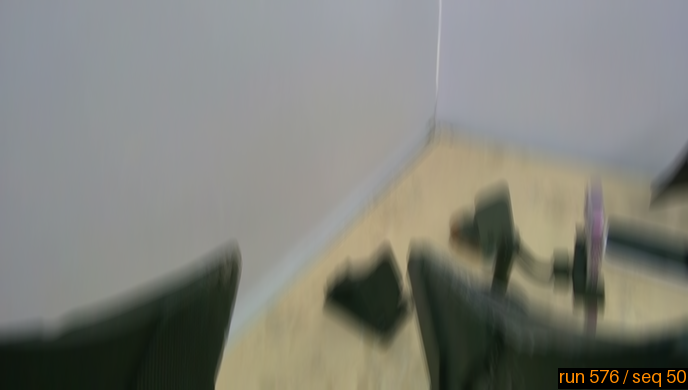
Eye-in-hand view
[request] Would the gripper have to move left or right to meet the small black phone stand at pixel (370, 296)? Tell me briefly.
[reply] Right, I think.
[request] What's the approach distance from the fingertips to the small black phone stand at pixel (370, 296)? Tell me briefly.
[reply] About 118 mm, forward only.
